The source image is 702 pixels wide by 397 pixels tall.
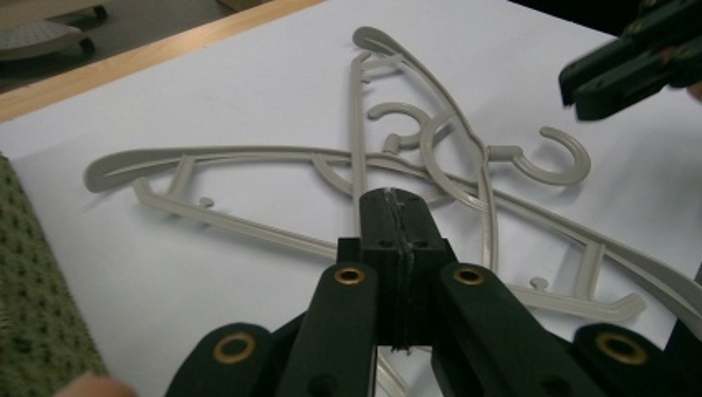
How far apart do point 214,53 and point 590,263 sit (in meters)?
0.42

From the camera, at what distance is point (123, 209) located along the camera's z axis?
26.8 cm

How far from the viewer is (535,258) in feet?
0.80

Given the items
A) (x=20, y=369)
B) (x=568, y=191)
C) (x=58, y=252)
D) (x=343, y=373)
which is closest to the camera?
(x=343, y=373)

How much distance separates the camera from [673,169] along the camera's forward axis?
0.30m

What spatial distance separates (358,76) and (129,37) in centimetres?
171.7

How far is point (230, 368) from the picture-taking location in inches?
2.08

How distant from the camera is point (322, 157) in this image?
292 mm

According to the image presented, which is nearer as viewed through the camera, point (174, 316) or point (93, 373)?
point (93, 373)

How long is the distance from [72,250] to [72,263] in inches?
0.46

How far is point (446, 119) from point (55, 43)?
1.74 meters

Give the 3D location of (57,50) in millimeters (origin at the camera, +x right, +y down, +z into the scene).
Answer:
(-1174, -590, 1420)

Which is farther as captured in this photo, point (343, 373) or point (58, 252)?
point (58, 252)

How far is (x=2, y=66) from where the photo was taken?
56.71 inches

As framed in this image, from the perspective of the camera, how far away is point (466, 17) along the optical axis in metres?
0.48

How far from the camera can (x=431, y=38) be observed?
17.40 inches

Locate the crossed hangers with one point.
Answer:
[206,153]

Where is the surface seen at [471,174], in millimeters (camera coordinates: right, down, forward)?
(98, -20, 295)
